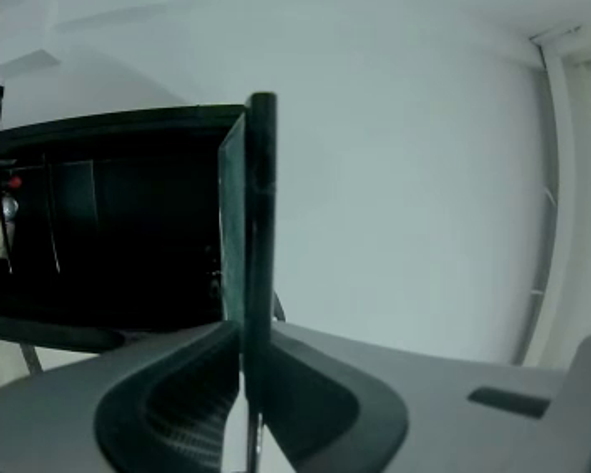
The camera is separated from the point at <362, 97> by 74.6 centimetres.
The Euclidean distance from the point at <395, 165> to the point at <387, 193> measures 10.1 centimetres.
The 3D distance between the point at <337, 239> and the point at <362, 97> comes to 47.1 centimetres.
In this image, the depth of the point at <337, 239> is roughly 81.6 centimetres.
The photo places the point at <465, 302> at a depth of 104.8 centimetres.
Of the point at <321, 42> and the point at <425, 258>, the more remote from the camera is the point at <425, 258>.
